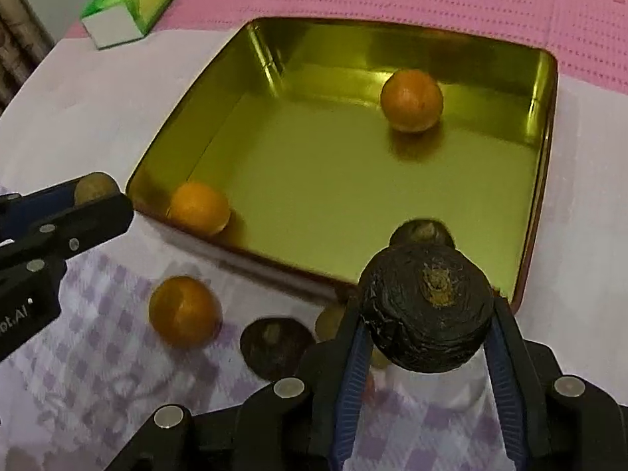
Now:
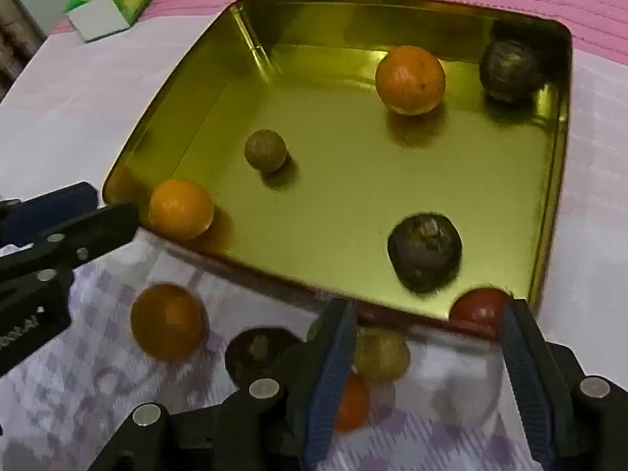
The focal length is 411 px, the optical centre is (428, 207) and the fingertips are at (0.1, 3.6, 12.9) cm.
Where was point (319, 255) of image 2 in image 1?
[325, 252]
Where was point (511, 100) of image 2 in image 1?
[501, 120]
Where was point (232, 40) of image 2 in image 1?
[247, 56]
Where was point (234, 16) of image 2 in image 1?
[250, 35]
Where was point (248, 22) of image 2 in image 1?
[263, 40]
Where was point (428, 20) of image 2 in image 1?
[427, 45]
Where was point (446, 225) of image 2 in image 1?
[441, 229]
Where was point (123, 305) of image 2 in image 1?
[138, 296]
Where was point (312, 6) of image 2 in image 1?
[321, 29]
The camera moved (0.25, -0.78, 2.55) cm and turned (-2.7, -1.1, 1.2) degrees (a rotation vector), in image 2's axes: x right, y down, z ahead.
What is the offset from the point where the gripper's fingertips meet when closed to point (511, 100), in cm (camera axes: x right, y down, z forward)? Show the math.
In image 1: (501, 120)
Lens distortion: small
Corrected for the turn = (501, 120) rotated by (2.7, 1.1, -1.2) degrees = (508, 98)
Parallax in x = 508 - 511 = -3 px, too small to triangulate
Estimated depth ≈ 23.2 cm
Right of the camera ≈ 4.8 cm
Down from the camera ≈ -6.3 cm
From the fingertips = (right, down, depth) - fingertips = (4.8, -6.3, 23.2) - (0.1, 3.6, 12.9) = (4.7, -9.9, 10.3) cm
Would the fingertips close on that exact spot? no
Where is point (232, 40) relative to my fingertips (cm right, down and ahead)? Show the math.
In image 1: (247, 56)
Lens distortion: too large to triangulate
Estimated depth ≈ 25.8 cm
Right of the camera ≈ -14.4 cm
Down from the camera ≈ -12.2 cm
From the fingertips = (right, down, depth) - fingertips = (-14.4, -12.2, 25.8) - (0.1, 3.6, 12.9) = (-14.5, -15.8, 12.9) cm
Would the fingertips close on that exact spot? no
